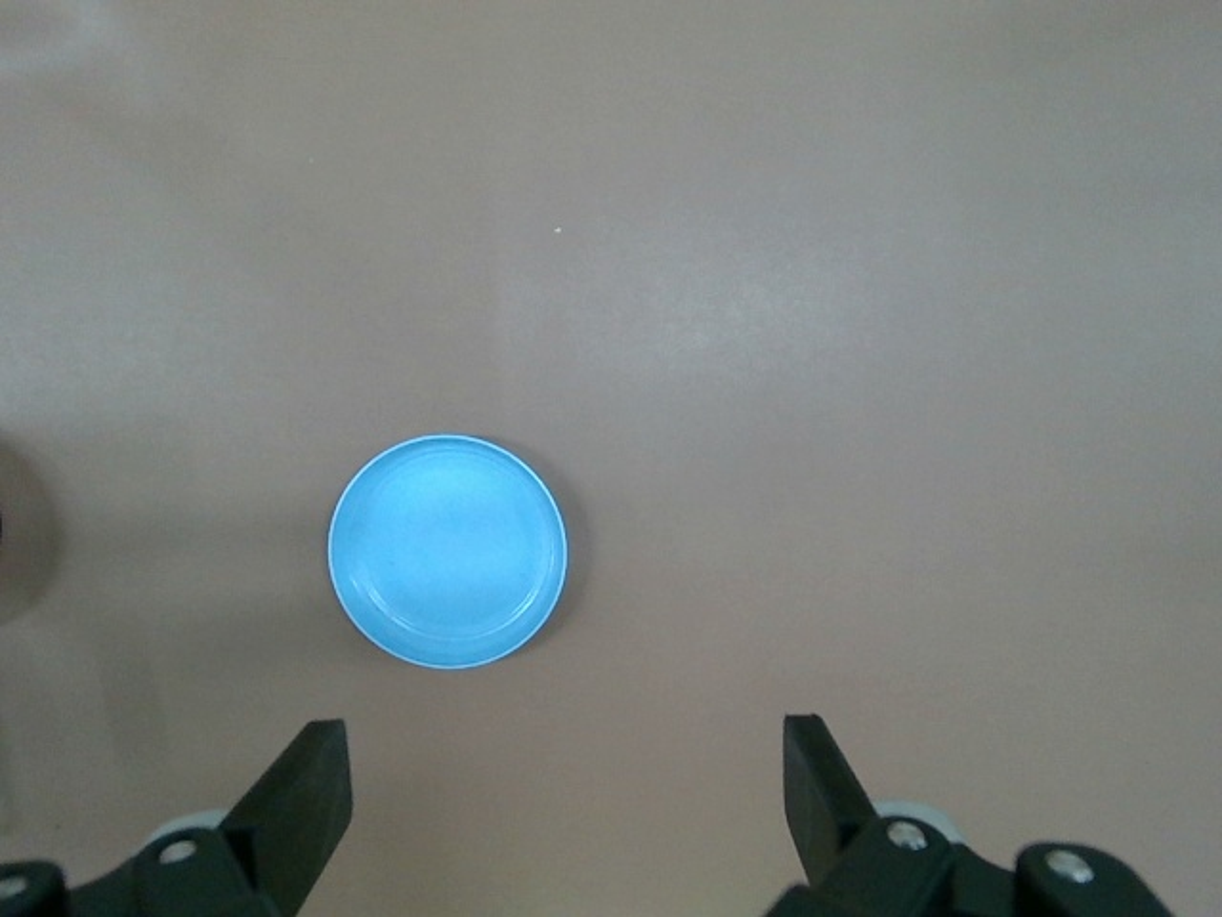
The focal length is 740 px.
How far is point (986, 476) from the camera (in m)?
0.636
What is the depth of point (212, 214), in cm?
60.0
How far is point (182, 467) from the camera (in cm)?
61.9
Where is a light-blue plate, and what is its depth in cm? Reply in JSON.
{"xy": [447, 549], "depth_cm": 62.2}
